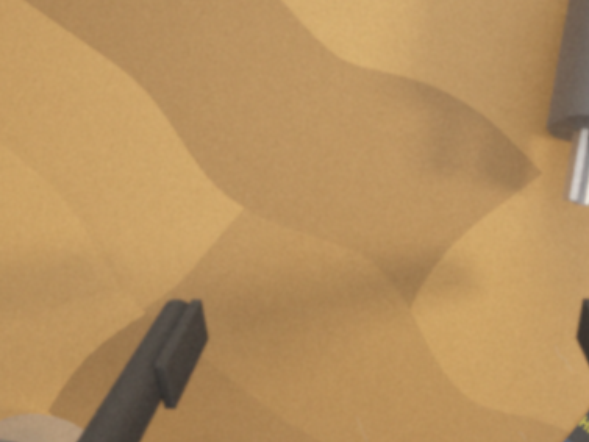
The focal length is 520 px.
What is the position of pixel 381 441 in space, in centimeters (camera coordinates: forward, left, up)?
(14.6, -2.5, -6.0)

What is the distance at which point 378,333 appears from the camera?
0.144m

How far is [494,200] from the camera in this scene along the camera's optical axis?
0.135 metres

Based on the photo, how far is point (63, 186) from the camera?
0.163m

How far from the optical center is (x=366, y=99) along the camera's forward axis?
0.466ft

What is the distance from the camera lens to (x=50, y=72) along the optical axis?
0.531ft

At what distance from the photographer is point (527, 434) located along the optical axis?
13.7 centimetres

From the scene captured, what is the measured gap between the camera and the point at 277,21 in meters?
0.147

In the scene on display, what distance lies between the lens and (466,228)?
0.138 meters

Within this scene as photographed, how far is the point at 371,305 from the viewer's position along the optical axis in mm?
145
